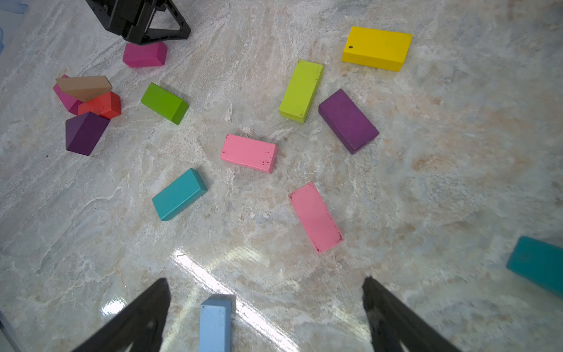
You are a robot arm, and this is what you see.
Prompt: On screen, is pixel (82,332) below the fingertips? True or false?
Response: True

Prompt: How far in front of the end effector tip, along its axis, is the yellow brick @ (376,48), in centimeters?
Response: About 17.7cm

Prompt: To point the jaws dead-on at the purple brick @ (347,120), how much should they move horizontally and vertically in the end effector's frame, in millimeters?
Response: 78mm right and 45mm up

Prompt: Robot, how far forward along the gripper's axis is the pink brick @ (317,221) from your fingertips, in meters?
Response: About 0.090m

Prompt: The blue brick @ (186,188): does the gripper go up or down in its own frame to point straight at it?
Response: Down

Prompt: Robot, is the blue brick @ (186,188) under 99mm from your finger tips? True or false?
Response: False

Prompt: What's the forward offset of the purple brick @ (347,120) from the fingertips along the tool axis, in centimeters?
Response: About 14.1cm

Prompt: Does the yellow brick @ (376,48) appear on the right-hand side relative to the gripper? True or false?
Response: True

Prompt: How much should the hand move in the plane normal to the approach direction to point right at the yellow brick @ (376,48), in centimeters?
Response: 11.0cm right and 10.7cm up

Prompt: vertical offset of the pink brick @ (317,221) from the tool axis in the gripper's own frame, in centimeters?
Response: 3.4cm down

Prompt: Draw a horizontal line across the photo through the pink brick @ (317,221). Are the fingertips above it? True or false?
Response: False

